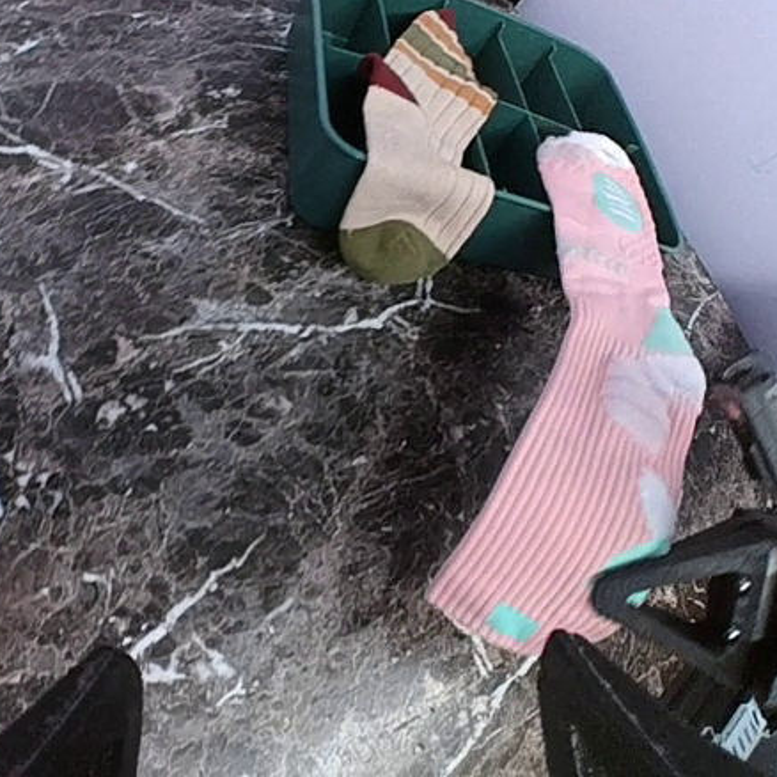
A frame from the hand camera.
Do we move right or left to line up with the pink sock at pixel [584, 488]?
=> Right.
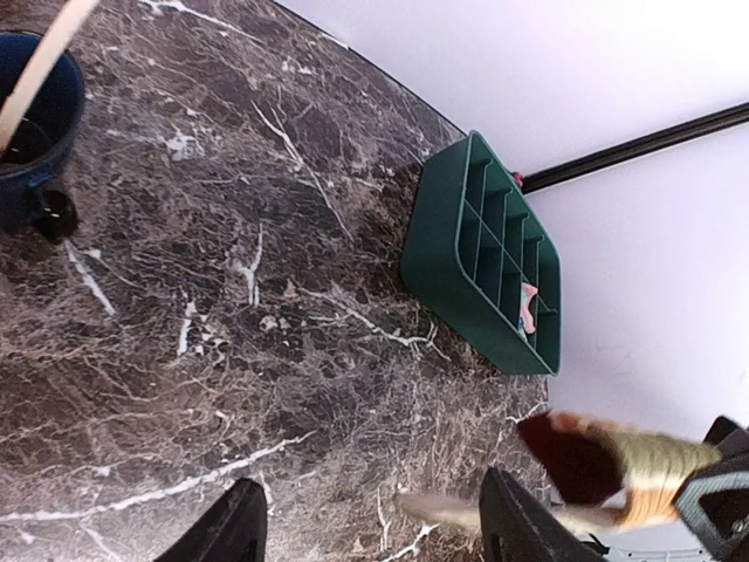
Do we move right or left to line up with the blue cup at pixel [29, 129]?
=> Left.
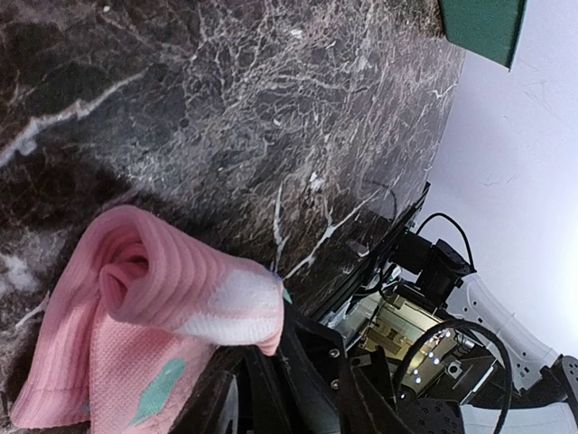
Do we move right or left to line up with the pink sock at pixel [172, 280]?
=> Left.
